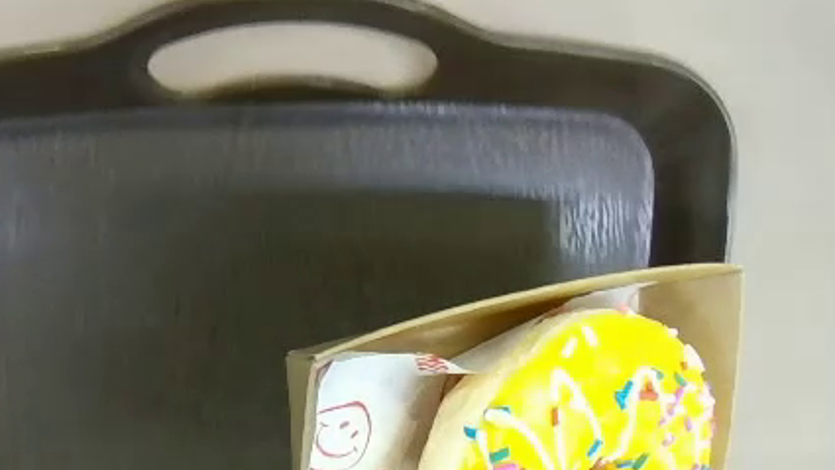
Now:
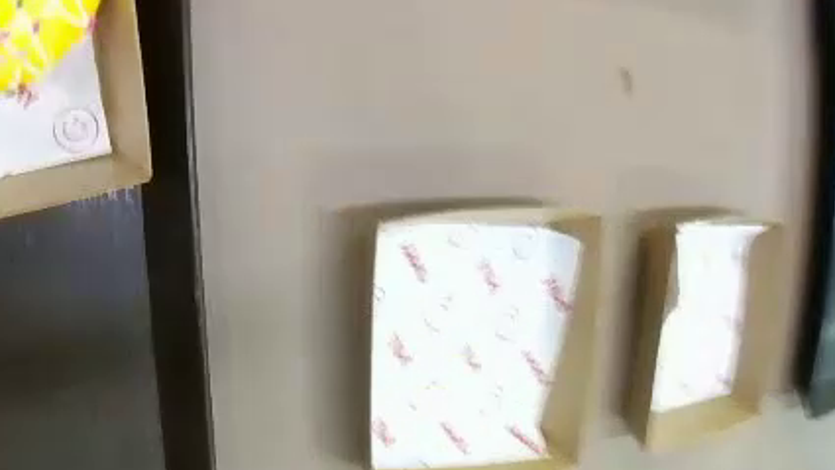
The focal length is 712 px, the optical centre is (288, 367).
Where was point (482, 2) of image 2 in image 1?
out of view
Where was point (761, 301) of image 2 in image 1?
out of view
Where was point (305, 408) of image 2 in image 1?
out of view
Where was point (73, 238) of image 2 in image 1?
out of view
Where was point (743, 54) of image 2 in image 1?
out of view
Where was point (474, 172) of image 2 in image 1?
out of view
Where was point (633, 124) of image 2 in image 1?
out of view
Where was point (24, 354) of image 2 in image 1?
out of view
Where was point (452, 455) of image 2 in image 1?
out of view
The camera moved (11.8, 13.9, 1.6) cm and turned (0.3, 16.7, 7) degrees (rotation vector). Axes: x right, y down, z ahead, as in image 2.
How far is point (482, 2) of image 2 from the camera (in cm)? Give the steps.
Same point in image 1: out of view, so can't triangulate
Depth ≈ 30.9 cm
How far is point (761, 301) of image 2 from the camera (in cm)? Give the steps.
Same point in image 1: out of view, so can't triangulate
Depth ≈ 44.3 cm
